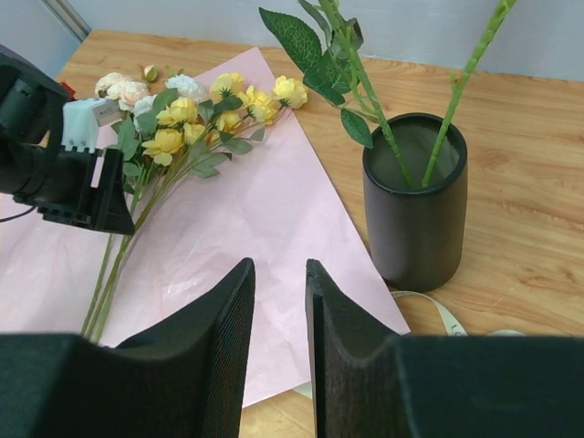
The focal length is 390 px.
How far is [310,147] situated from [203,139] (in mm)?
166

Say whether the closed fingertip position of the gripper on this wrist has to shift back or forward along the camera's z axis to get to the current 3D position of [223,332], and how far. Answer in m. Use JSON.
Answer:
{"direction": "back", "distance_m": 0.065}

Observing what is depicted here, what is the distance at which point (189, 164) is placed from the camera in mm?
592

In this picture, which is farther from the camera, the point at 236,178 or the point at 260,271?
the point at 236,178

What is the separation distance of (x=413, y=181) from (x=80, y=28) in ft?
2.877

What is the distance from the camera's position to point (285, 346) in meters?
0.436

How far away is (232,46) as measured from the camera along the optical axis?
71.0cm

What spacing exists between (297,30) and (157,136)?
40.3cm

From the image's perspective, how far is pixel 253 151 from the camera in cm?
58.8

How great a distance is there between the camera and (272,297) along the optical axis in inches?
18.68

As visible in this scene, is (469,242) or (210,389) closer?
(210,389)

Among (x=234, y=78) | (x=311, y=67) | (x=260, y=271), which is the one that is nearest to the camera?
(x=311, y=67)

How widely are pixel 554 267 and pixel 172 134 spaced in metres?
0.521

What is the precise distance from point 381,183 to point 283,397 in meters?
0.280

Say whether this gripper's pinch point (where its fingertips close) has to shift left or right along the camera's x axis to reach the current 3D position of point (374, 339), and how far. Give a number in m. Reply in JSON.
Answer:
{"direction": "right", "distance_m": 0.020}

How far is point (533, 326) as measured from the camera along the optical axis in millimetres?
391

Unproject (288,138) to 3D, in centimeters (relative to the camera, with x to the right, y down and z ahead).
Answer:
(-0.5, -11.9, 58.1)

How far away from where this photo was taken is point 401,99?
0.557 m

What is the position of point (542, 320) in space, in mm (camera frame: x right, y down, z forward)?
(253, 103, 391)

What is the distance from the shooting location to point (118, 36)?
0.829 meters

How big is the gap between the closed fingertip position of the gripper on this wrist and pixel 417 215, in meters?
0.164

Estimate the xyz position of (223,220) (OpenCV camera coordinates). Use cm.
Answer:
(-9.6, 0.2, 54.9)

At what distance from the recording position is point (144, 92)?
651 mm

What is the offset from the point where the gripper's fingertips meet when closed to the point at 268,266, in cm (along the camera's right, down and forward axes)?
(-2.5, 4.2, 34.8)

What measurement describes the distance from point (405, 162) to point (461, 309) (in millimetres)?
203

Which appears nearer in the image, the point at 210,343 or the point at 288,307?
the point at 210,343

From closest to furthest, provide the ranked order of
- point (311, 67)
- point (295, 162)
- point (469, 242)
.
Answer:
point (311, 67)
point (469, 242)
point (295, 162)
